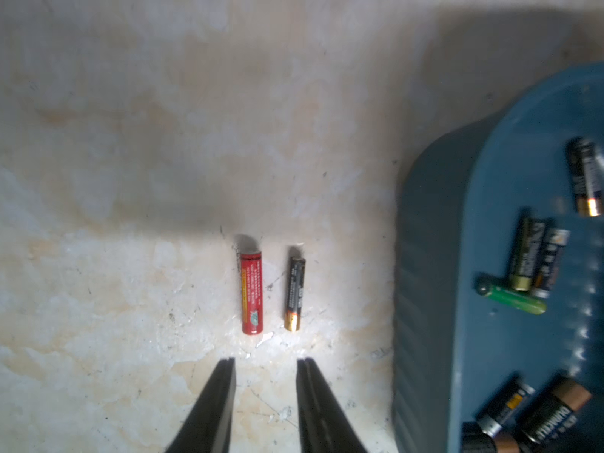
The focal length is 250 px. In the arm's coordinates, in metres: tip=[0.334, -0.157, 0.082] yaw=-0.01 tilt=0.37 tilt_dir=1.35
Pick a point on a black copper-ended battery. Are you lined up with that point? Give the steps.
Black copper-ended battery: at (293, 318)
Where the gripper would land: (265, 305)
Gap right in the picture: about 0.018 m
Gap up in the picture: about -0.009 m
Picture right, in the arm's axes = (cos(yaw), sin(yaw)) = (cos(-0.01), sin(-0.01)) = (1.000, -0.010)
Picture up, in the arm's axes = (-sin(yaw), cos(yaw)) = (0.010, 1.000)
Move = gap right * picture right + gap up * picture up = 0.018 * (1.000, -0.010) + (-0.009) * (0.010, 1.000) = (0.018, -0.009) m
Target = tip + move = (0.334, -0.157) + (0.018, -0.009) = (0.352, -0.166) m
Length of the move = sqrt(0.018^2 + (-0.009)^2) = 0.02012 m
Lined up (within 0.02 m)? 0.02012 >= 0.02, so no
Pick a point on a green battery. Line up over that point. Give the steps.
Green battery: at (489, 288)
Where the gripper would land: (265, 305)
Gap right in the picture: about 0.142 m
Gap up in the picture: about 0.006 m
Picture right, in the arm's axes = (cos(yaw), sin(yaw)) = (cos(-0.01), sin(-0.01)) = (1.000, -0.010)
Picture up, in the arm's axes = (-sin(yaw), cos(yaw)) = (0.010, 1.000)
Move = gap right * picture right + gap up * picture up = 0.142 * (1.000, -0.010) + 0.006 * (0.010, 1.000) = (0.142, 0.005) m
Target = tip + move = (0.334, -0.157) + (0.142, 0.005) = (0.476, -0.152) m
Length of the move = sqrt(0.142^2 + 0.005^2) = 0.142 m
Lined up before the move (within 0.02 m)? 0.142 >= 0.02, so no
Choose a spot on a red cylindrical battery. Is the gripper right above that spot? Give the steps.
Red cylindrical battery: at (250, 260)
Where the gripper would land: (265, 305)
Gap right in the picture: about -0.008 m
Gap up in the picture: about 0.027 m
Picture right, in the arm's axes = (cos(yaw), sin(yaw)) = (cos(-0.01), sin(-0.01)) = (1.000, -0.010)
Picture up, in the arm's axes = (-sin(yaw), cos(yaw)) = (0.010, 1.000)
Move = gap right * picture right + gap up * picture up = -0.008 * (1.000, -0.010) + 0.027 * (0.010, 1.000) = (-0.008, 0.027) m
Target = tip + move = (0.334, -0.157) + (-0.008, 0.027) = (0.326, -0.130) m
Length of the move = sqrt((-0.008)^2 + 0.027^2) = 0.028 m
Lined up (within 0.02 m)? 0.028 >= 0.02, so no
